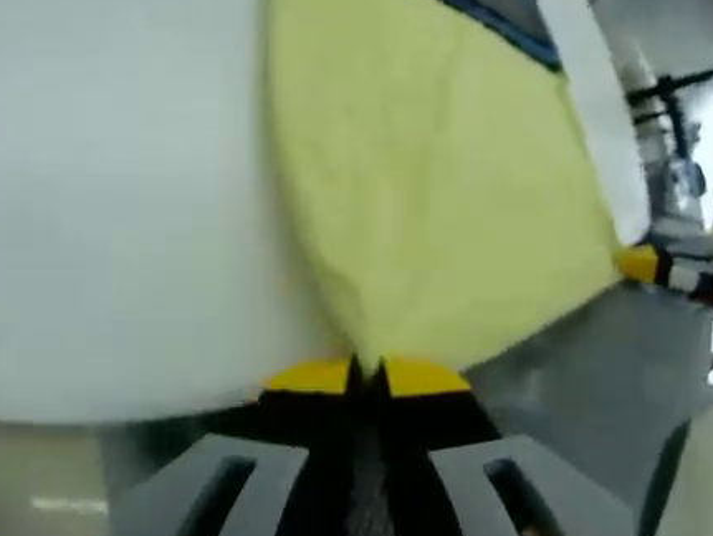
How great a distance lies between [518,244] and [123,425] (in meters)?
0.220

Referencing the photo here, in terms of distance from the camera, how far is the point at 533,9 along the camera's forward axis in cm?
28.8

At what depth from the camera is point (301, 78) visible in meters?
0.129

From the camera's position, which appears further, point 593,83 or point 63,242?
point 593,83

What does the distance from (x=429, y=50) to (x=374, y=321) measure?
0.147 m

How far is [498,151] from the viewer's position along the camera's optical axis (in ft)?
0.633

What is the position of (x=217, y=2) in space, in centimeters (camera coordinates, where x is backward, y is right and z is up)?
(-11.7, -6.6, 11.7)

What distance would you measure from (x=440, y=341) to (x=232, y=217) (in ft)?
0.343

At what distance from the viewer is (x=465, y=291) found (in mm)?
166

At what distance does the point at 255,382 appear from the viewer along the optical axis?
0.130 m

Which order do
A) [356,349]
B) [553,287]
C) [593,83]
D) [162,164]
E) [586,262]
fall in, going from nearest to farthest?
[162,164] < [356,349] < [553,287] < [586,262] < [593,83]

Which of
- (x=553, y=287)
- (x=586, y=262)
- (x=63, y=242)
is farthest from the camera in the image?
(x=586, y=262)

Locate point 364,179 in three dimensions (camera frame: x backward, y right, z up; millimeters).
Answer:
(-137, 3, 35)

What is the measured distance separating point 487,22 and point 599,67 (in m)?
0.465

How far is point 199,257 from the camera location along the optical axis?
12.0 centimetres

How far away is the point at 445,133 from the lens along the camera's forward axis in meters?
0.166

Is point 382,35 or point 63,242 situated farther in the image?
point 382,35

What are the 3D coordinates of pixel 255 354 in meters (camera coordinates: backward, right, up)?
(-0.131, -0.039, -0.035)

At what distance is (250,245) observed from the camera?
0.428 ft

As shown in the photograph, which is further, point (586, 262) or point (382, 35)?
point (586, 262)

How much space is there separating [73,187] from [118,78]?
0.046 metres

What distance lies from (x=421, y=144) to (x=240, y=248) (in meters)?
0.095

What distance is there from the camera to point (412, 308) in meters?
0.148
